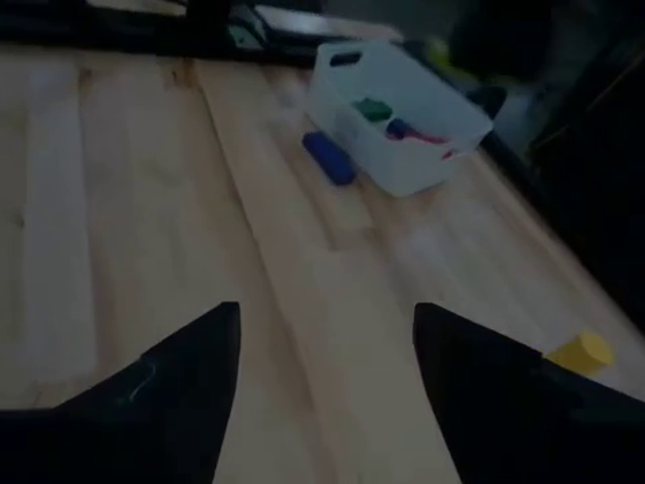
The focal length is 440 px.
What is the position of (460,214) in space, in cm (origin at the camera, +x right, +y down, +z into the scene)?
(15.9, -3.2, 52.4)

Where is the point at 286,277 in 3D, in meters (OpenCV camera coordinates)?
(-0.032, 0.031, 0.380)

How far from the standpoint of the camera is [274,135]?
0.509m

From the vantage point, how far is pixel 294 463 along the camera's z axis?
284 millimetres

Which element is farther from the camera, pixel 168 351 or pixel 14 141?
pixel 14 141

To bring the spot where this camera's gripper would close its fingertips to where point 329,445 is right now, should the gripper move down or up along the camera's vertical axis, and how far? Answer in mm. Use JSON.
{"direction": "down", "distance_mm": 120}

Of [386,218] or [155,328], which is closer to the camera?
[155,328]

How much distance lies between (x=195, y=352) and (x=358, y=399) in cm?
27.6

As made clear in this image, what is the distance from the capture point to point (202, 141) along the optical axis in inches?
18.13

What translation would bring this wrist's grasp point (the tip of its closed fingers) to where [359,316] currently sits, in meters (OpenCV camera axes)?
(0.029, 0.045, 0.269)

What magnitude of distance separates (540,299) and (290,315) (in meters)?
0.277

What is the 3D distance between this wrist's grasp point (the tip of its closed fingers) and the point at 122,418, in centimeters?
6.3

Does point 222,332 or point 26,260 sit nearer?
point 222,332

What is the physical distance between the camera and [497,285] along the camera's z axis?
1.522ft

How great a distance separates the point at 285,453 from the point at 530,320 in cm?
28.5

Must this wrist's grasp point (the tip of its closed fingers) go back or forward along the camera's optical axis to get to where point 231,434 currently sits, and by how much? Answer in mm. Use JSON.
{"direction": "forward", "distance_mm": 172}

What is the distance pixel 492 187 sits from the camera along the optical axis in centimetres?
58.5

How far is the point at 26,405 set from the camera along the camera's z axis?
0.251m

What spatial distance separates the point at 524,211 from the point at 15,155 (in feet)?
1.859

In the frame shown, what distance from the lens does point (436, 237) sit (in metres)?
0.482

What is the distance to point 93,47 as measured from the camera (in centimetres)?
50.6

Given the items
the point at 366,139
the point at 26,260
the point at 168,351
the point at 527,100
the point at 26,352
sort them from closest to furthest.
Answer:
the point at 168,351 → the point at 26,352 → the point at 26,260 → the point at 366,139 → the point at 527,100

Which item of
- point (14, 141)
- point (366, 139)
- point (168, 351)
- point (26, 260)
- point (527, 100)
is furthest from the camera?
point (527, 100)

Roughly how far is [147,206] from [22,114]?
16.5cm

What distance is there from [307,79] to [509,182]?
12.27 inches

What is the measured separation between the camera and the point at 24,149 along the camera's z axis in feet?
1.232

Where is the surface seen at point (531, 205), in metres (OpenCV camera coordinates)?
(0.269, -0.048, 0.586)
